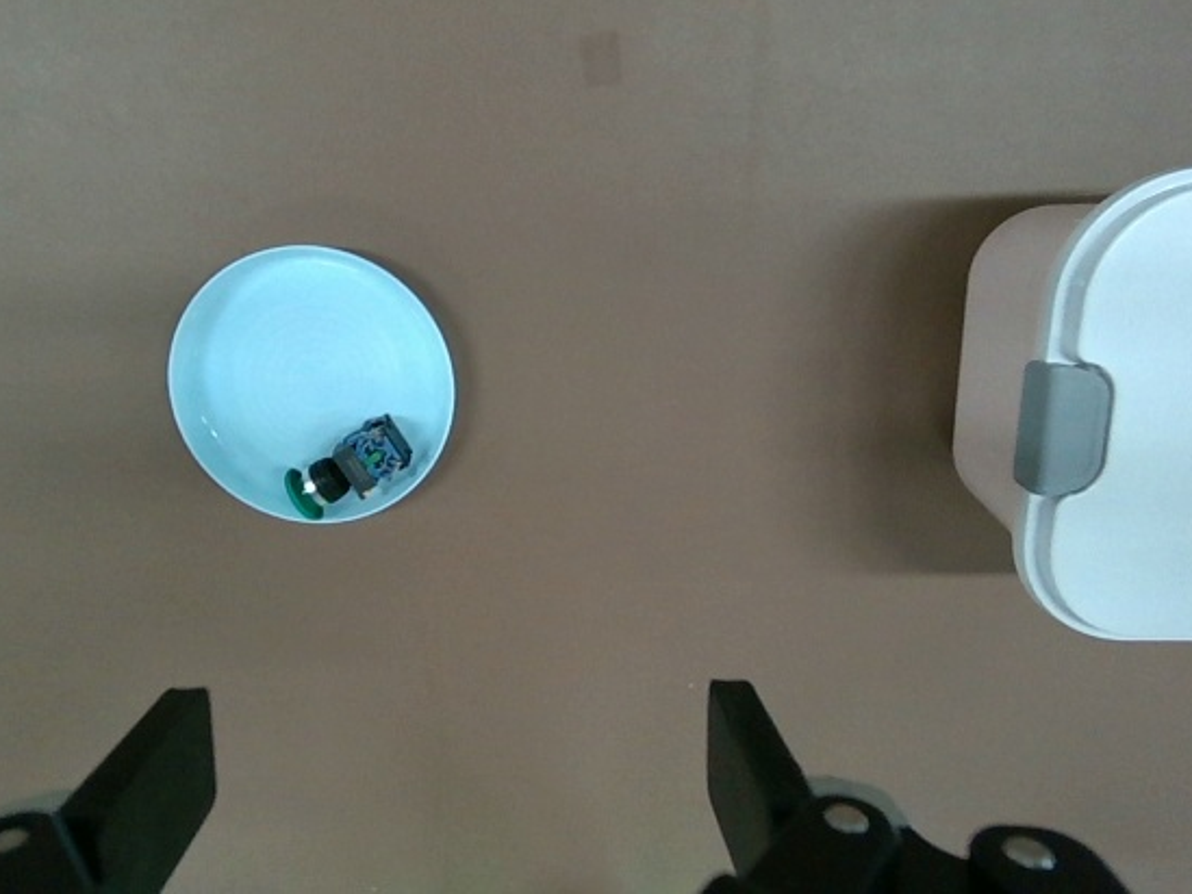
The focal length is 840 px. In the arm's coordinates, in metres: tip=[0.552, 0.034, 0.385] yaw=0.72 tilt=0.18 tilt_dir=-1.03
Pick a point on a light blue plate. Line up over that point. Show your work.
Light blue plate: pixel (302, 341)
Spot straight below the gripper: (521, 322)
Error right in the image: about -0.142 m
Error up in the image: about -0.010 m
Image right, in the arm's axes = (cos(yaw), sin(yaw)) = (cos(0.72), sin(0.72)) = (0.752, 0.659)
Image up, in the arm's axes = (-sin(yaw), cos(yaw)) = (-0.659, 0.752)
Move = error right * image right + error up * image up = -0.142 * (0.752, 0.659) + (-0.010) * (-0.659, 0.752) = (-0.100, -0.101) m
New position = tip + move = (0.552, 0.034) + (-0.100, -0.101) = (0.452, -0.067) m
Distance to move = sqrt((-0.100)^2 + (-0.101)^2) = 0.142 m
Already lined up (within 0.02 m)? 0.142 >= 0.02, so no
